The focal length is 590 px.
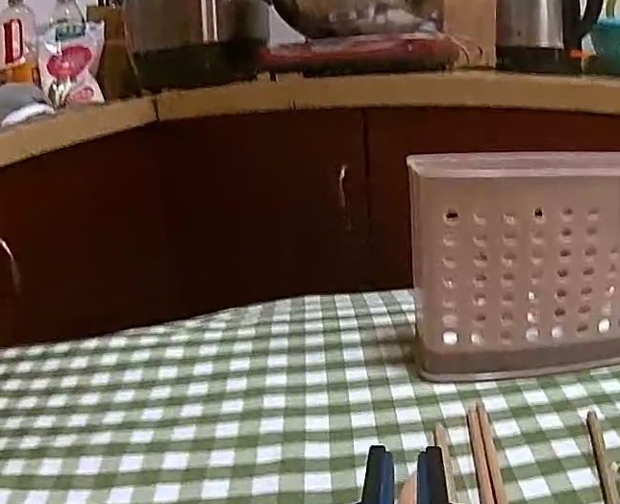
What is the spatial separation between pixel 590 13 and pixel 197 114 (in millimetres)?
625

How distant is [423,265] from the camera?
0.375 m

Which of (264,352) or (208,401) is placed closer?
(208,401)

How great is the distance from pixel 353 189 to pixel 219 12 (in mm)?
448

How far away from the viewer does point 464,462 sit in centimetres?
30.7

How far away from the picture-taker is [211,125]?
896 mm

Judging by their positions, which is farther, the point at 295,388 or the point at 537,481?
the point at 295,388

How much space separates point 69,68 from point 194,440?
0.966 metres

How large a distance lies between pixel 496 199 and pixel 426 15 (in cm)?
78.3

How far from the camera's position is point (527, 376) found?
0.381 m

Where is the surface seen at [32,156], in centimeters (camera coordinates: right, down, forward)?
(-35.3, -12.6, 68.5)

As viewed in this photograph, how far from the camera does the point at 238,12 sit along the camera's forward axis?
40.79 inches

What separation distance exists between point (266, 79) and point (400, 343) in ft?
2.204

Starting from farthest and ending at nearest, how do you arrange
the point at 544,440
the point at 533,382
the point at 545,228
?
the point at 533,382, the point at 545,228, the point at 544,440

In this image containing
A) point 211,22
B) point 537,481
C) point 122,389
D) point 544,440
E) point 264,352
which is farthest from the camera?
point 211,22

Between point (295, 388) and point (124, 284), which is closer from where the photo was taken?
point (295, 388)

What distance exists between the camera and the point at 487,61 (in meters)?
1.150

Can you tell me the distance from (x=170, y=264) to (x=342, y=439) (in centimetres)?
70.2

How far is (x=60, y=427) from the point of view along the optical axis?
1.252 ft

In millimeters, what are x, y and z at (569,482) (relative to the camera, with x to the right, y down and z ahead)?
(136, 122, 277)

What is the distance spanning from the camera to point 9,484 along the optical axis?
0.318 m

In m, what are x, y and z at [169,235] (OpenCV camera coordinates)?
(-0.237, -0.031, 0.984)

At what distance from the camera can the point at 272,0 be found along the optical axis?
99.4cm
